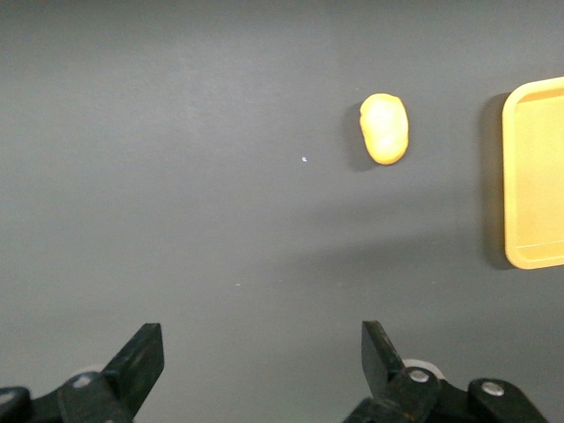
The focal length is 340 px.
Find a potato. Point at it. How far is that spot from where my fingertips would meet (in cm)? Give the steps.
Where the fingertips would meet: pixel (263, 344), depth ≈ 16.4 cm
Potato: pixel (385, 129), depth ≈ 43.9 cm
Forward = object depth - fingertip depth = 43.9 - 16.4 = 27.5 cm
Right of the fingertips ≈ 14.0 cm
Down from the fingertips ≈ -17.3 cm
Straight-line distance = √(forward² + right² + down²) = √(27.5² + 14.0² + (-17.3)²) = 35.4 cm
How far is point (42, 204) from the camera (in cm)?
51.6
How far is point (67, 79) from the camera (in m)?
0.477
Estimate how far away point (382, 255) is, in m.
0.527
